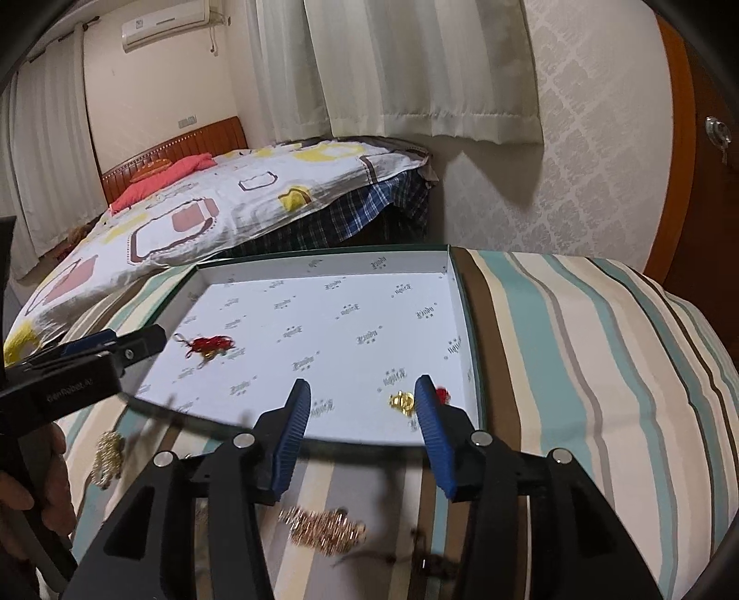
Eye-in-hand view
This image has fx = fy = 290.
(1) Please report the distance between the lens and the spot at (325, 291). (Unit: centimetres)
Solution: Somewhere near 30.6 cm.
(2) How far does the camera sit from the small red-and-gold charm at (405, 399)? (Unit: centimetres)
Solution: Maybe 19.3 cm.
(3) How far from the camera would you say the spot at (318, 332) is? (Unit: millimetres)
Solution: Its depth is about 261 mm.
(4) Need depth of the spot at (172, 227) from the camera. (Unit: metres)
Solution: It's about 0.585 m away.
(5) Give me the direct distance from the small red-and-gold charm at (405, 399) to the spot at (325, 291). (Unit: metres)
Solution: It comes to 0.158 m.
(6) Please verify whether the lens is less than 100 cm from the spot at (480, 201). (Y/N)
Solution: Y.
